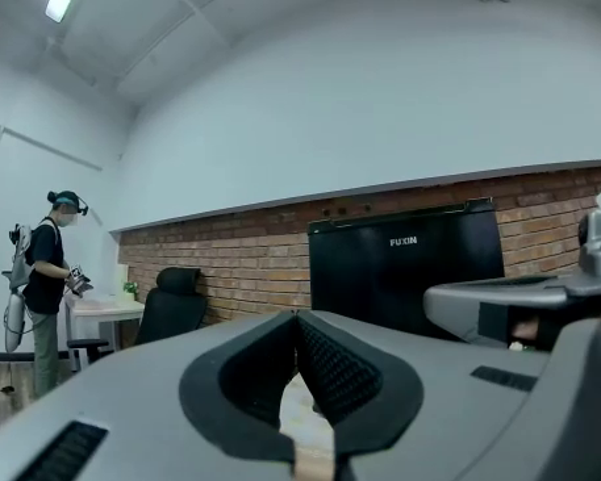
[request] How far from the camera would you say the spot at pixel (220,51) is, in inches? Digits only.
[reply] 51.3
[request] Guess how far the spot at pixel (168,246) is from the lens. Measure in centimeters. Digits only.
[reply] 139.2
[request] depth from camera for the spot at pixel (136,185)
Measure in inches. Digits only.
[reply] 59.8
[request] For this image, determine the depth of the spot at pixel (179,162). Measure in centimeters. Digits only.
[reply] 125.8
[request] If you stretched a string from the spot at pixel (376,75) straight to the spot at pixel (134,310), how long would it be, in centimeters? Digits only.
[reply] 222.2
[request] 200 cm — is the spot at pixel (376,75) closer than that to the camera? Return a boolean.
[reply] true
